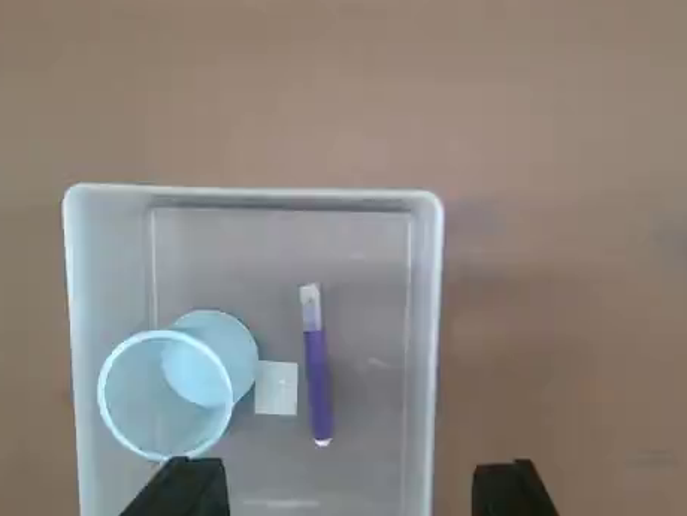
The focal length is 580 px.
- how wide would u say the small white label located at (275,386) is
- 0.034 metres.
